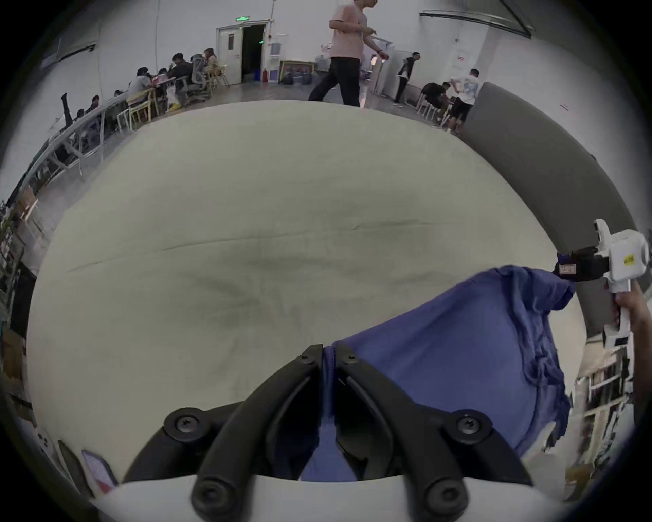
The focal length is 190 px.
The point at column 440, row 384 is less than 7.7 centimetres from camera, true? no
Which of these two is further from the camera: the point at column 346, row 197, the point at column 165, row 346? the point at column 346, row 197
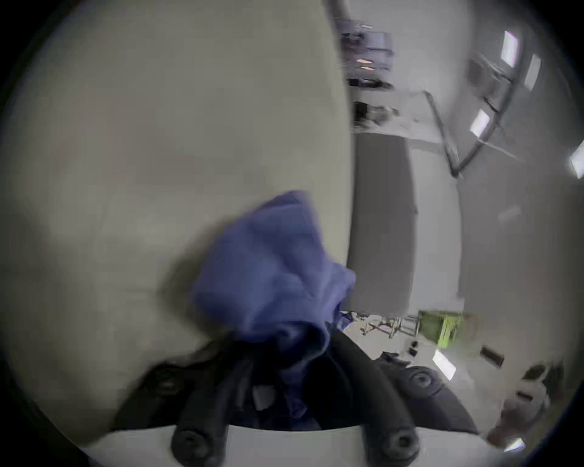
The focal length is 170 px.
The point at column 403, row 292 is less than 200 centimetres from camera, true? yes
